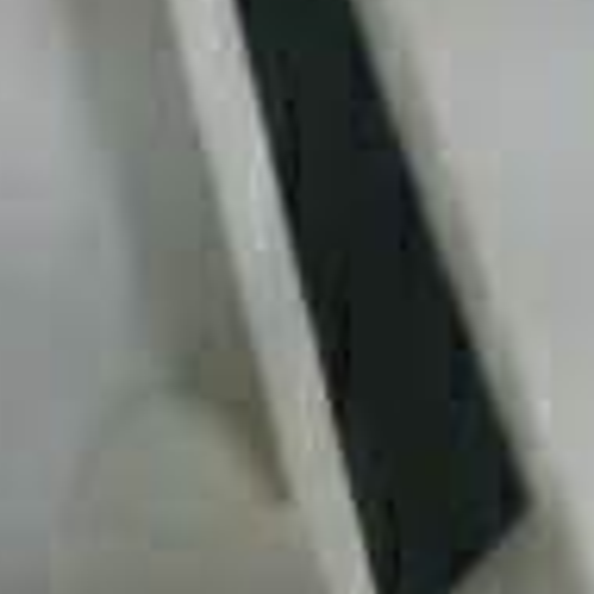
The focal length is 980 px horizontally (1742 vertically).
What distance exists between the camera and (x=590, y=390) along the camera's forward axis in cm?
12.0

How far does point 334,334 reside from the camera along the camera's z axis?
0.14m

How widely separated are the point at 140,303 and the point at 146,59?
0.061 feet

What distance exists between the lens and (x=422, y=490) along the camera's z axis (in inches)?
5.76

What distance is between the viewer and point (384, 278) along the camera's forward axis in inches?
5.57

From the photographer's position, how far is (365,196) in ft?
0.46

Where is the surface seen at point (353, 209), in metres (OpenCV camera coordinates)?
(0.008, -0.007, 0.139)

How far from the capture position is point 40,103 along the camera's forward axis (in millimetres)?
130

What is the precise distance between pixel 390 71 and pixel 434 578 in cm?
5.3

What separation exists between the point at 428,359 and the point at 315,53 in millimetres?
30

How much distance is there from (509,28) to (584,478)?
3.2cm

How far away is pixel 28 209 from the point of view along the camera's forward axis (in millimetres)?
131

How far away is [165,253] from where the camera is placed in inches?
5.29

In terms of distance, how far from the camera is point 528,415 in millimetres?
119

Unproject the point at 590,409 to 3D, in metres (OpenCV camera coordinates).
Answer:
(0.034, 0.008, 0.120)

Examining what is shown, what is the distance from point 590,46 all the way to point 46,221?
0.223 ft

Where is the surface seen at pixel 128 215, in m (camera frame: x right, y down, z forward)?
(-0.023, -0.006, 0.133)
